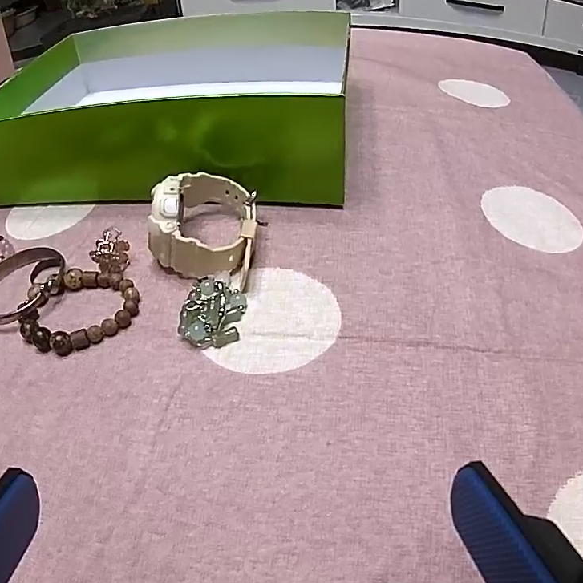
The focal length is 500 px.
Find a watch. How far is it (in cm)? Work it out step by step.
Location: (194, 257)
Edge pixels: (149, 215), (253, 240)
Size in the image = √((253 − 149)² + (240 − 215)²) = 107 px
True size ≈ 5.5 cm
Distance = focal length × true size / size in the image = 500 × 5.5 / 107 = 25.7 cm
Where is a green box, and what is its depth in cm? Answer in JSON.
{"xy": [118, 109], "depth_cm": 26.1}
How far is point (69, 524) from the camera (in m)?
0.179
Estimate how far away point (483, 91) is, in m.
0.403
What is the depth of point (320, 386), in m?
0.211
